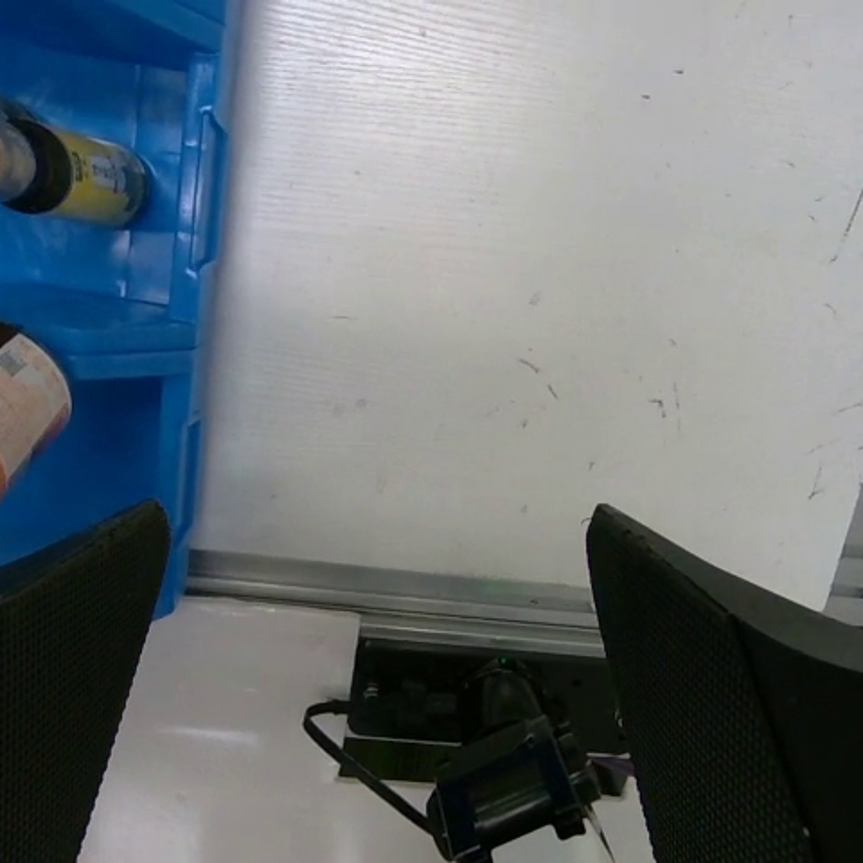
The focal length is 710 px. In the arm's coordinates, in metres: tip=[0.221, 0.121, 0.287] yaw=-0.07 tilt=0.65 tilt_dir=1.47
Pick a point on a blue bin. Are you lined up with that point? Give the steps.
Blue bin: at (130, 72)
Spot straight below the gripper: (383, 361)
Offset right in the picture ≈ -0.135 m
Offset up in the picture ≈ 0.154 m
Picture right, in the arm's axes = (cos(yaw), sin(yaw)) = (cos(-0.07), sin(-0.07)) = (0.998, -0.070)
Picture up, in the arm's axes = (-sin(yaw), cos(yaw)) = (0.070, 0.998)
Move = offset right × picture right + offset up × picture up = -0.135 × (0.998, -0.070) + 0.154 × (0.070, 0.998) = (-0.124, 0.163) m
New position = tip + move = (0.221, 0.121) + (-0.124, 0.163) = (0.097, 0.284) m
Distance to move = √((-0.124)² + 0.163²) = 0.205 m
Lined up (within 0.02 m)? 0.205 ≥ 0.02, so no
